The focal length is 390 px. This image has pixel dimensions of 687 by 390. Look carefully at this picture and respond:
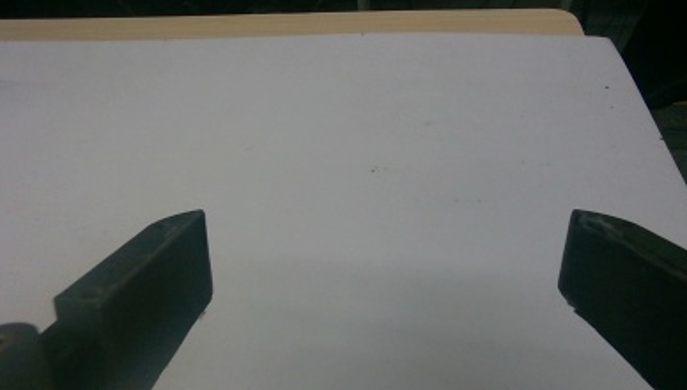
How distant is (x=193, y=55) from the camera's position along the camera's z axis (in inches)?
14.04

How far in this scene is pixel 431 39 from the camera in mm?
321

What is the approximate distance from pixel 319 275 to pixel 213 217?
7.7 centimetres

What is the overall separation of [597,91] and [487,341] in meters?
0.195

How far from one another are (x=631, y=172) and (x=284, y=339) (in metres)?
0.203

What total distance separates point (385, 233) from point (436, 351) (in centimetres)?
6.5

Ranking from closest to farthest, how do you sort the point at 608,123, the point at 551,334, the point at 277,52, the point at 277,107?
1. the point at 551,334
2. the point at 608,123
3. the point at 277,107
4. the point at 277,52

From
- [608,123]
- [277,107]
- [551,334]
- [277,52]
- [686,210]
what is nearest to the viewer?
[551,334]

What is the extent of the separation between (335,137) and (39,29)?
48.7cm

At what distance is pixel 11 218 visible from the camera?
0.243 metres

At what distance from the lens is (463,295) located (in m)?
0.175

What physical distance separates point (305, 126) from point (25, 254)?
0.602ft

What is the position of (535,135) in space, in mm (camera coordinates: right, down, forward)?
(118, -36, 235)

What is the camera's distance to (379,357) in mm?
162

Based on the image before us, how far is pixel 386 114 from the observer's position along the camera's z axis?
0.266 metres

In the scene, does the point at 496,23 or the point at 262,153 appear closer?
the point at 262,153

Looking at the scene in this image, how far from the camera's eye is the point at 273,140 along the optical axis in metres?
0.262

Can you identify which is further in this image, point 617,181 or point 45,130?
point 45,130

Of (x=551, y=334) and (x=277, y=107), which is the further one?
(x=277, y=107)

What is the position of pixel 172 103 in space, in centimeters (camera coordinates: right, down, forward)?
(-13.6, -7.2, 30.8)

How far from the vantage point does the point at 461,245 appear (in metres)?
0.192

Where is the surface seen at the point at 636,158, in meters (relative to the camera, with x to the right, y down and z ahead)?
(0.165, -0.020, 0.213)

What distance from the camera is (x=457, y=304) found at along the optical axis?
17.2 centimetres
